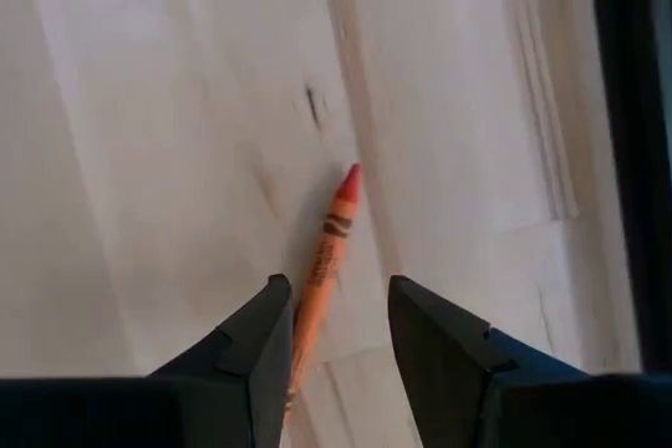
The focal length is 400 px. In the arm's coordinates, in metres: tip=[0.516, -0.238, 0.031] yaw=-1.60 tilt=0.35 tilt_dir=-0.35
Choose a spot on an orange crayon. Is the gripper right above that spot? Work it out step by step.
Orange crayon: at (327, 254)
Where the gripper would land: (334, 279)
Gap right in the picture ≈ -0.002 m
Gap up in the picture ≈ 0.008 m
Picture right, in the arm's axes = (cos(yaw), sin(yaw)) = (cos(-1.60), sin(-1.60)) = (-0.029, -1.000)
Picture up, in the arm's axes = (-sin(yaw), cos(yaw)) = (1.000, -0.029)
Move = gap right * picture right + gap up * picture up = -0.002 * (-0.029, -1.000) + 0.008 * (1.000, -0.029) = (0.008, 0.002) m
New position = tip + move = (0.516, -0.238) + (0.008, 0.002) = (0.524, -0.236) m
Distance to move = sqrt(0.008^2 + 0.002^2) = 0.008 m
Lined up (within 0.02 m)? 0.008 < 0.02, so yes
